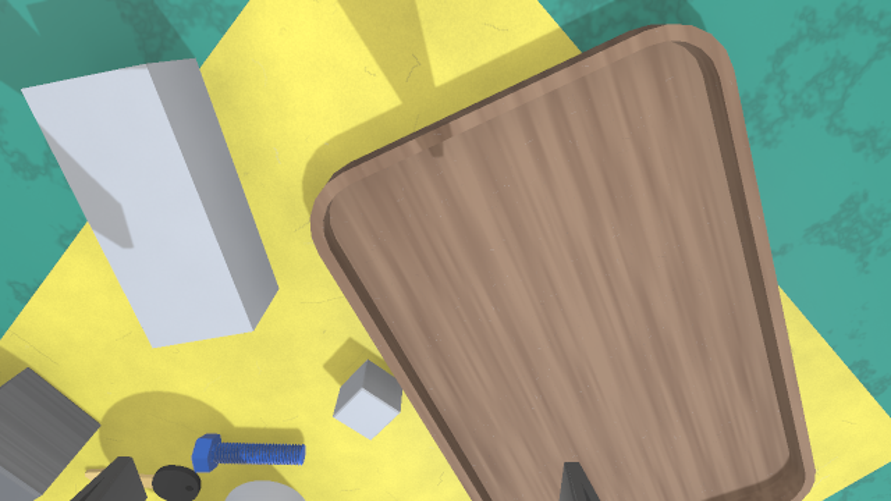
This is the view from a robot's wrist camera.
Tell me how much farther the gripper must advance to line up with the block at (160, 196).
65 millimetres
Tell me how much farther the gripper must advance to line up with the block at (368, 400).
78 millimetres
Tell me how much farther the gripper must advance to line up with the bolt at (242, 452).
85 millimetres
